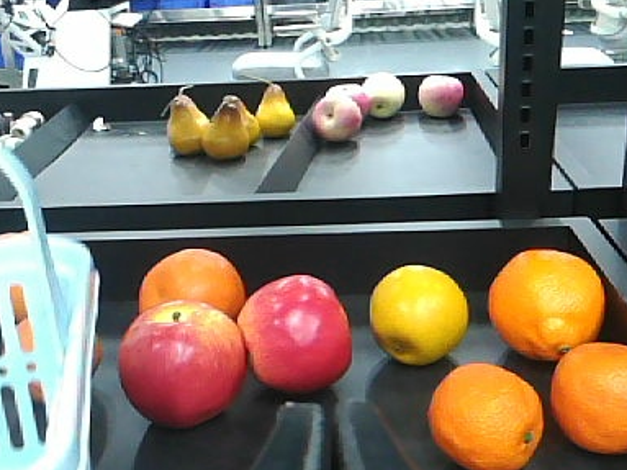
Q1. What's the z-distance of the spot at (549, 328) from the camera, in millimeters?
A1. 622 mm

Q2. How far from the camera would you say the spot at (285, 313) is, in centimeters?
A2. 59.8 cm

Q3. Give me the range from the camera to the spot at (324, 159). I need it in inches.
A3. 49.4 in

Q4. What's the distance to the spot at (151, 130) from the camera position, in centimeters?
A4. 149.9 cm

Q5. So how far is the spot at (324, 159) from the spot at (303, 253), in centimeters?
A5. 47.7 cm

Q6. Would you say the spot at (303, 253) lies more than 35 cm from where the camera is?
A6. Yes

